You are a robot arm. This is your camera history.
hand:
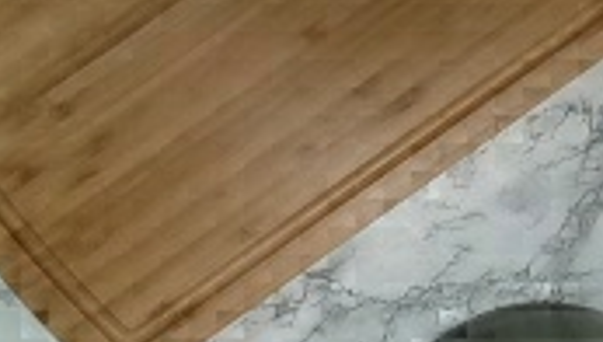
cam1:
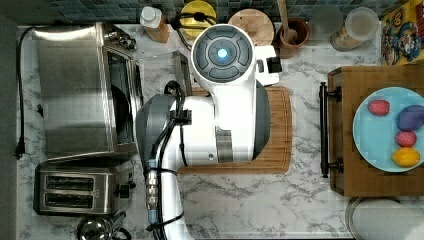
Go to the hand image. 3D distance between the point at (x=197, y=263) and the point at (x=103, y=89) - 9.1 cm
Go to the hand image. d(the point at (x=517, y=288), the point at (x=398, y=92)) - 10.9 cm
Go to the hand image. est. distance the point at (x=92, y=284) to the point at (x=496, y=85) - 20.7 cm
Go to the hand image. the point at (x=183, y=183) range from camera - 50.0 cm
